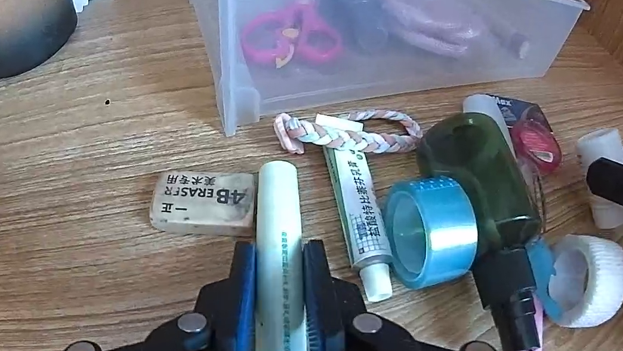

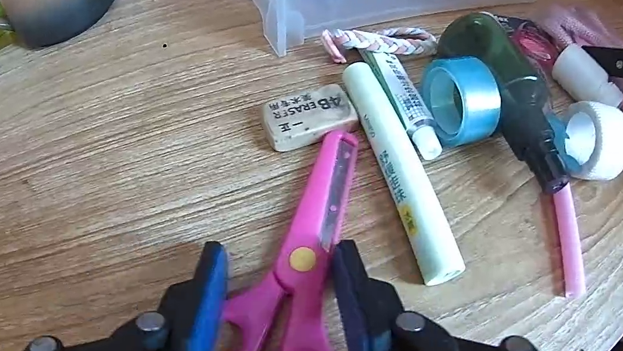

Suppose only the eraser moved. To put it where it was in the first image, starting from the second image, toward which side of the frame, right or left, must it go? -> left
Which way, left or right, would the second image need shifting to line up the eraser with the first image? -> left
